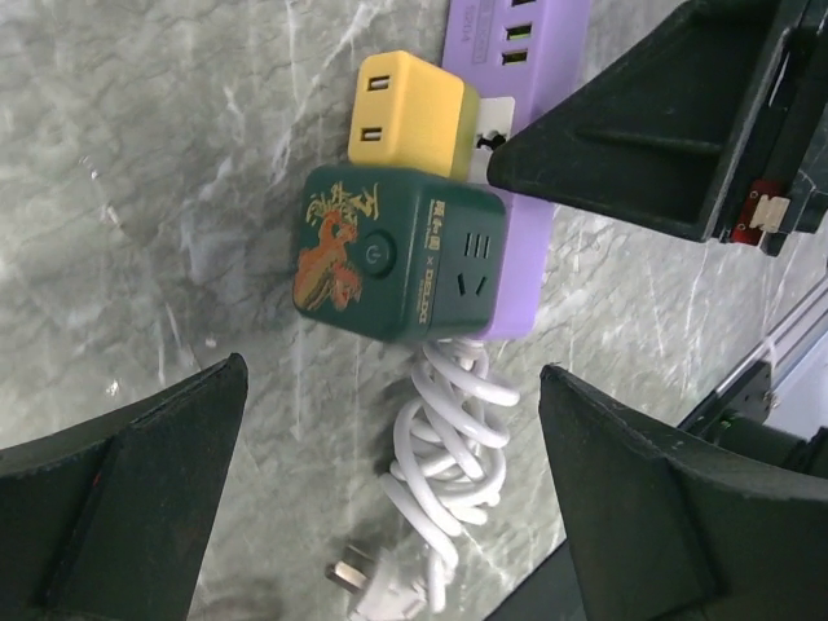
> how far is it the purple power strip seen at (x=541, y=80) to the dark green plug seen at (x=401, y=245)
Use centimeters.
~9.0 cm
> Does a 4 cm opening suffice to grasp the dark green plug seen at (x=401, y=245) across its width?
Nope
> Hey, which is nearer the camera, the purple power strip seen at (x=541, y=80) or the dark green plug seen at (x=401, y=245)?
The dark green plug, it seems.
